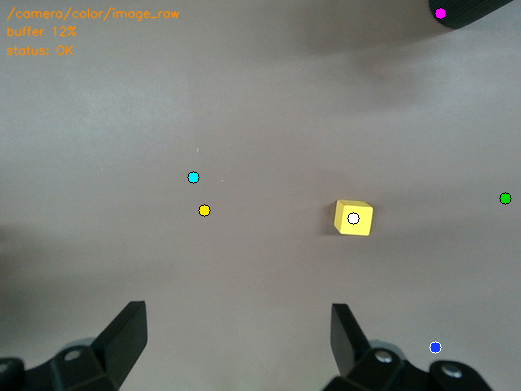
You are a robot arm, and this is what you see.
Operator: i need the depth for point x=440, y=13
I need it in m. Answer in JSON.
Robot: {"estimate_m": 0.49}
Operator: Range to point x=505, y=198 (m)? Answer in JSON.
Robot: {"estimate_m": 0.56}
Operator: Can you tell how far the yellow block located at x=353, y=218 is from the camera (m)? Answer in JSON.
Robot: {"estimate_m": 0.52}
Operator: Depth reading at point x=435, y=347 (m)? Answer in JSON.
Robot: {"estimate_m": 0.62}
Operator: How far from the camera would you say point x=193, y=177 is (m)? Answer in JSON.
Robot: {"estimate_m": 0.56}
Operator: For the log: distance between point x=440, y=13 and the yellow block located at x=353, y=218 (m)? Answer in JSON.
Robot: {"estimate_m": 0.35}
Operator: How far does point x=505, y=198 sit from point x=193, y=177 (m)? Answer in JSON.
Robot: {"estimate_m": 0.56}
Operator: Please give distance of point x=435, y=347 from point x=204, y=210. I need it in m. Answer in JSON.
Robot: {"estimate_m": 0.52}
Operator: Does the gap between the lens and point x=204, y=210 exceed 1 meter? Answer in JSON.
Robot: {"estimate": false}
